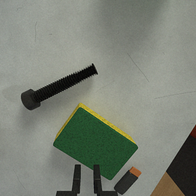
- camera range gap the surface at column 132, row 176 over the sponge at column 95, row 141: 4.0 cm
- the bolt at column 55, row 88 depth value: 18.0 cm
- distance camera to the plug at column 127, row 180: 22.8 cm
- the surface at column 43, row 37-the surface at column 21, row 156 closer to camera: the surface at column 43, row 37
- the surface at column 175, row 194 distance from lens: 134.2 cm
